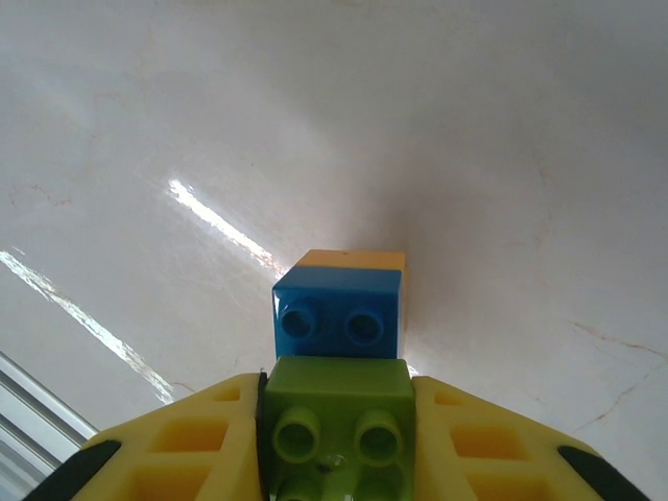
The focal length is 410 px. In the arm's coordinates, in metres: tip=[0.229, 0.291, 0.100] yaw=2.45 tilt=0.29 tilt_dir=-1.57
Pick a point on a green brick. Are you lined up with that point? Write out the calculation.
Green brick: pixel (337, 423)
Spot straight below the gripper: (337, 397)
Gap right in the picture ≈ 0.002 m
Gap up in the picture ≈ 0.003 m
Picture right, in the arm's axes = (cos(yaw), sin(yaw)) = (cos(2.45), sin(2.45)) = (-0.770, 0.638)
Picture up, in the arm's axes = (-sin(yaw), cos(yaw)) = (-0.638, -0.770)
Move = gap right * picture right + gap up * picture up = 0.002 * (-0.770, 0.638) + 0.003 * (-0.638, -0.770) = (-0.003, -0.001) m
Goal = tip + move = (0.229, 0.291) + (-0.003, -0.001) = (0.226, 0.290) m
Distance to move = sqrt((-0.003)^2 + (-0.001)^2) = 0.003 m
Lined up (within 0.02 m)? 0.003 < 0.02, so yes
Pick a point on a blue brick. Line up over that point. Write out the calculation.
Blue brick: pixel (332, 312)
Spot straight below the gripper: (337, 397)
Gap right in the picture ≈ -0.003 m
Gap up in the picture ≈ 0.018 m
Picture right, in the arm's axes = (cos(yaw), sin(yaw)) = (cos(2.45), sin(2.45)) = (-0.770, 0.638)
Picture up, in the arm's axes = (-sin(yaw), cos(yaw)) = (-0.638, -0.770)
Move = gap right * picture right + gap up * picture up = -0.003 * (-0.770, 0.638) + 0.018 * (-0.638, -0.770) = (-0.009, -0.016) m
Goal = tip + move = (0.229, 0.291) + (-0.009, -0.016) = (0.220, 0.275) m
Distance to move = sqrt((-0.009)^2 + (-0.016)^2) = 0.018 m
Already lined up (within 0.02 m)? 0.018 < 0.02, so yes
